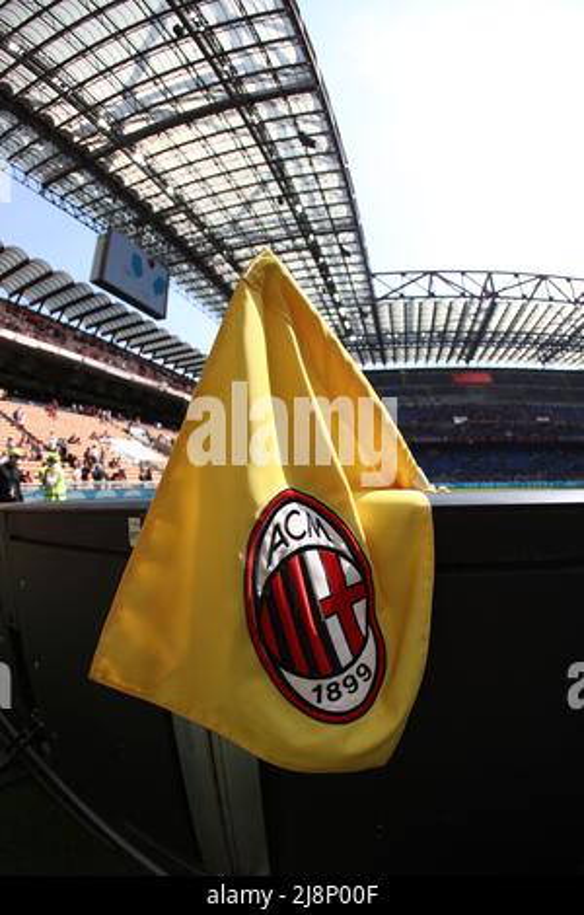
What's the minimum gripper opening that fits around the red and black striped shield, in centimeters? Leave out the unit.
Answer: 10.5
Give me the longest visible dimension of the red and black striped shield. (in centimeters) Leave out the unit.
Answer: 19.2
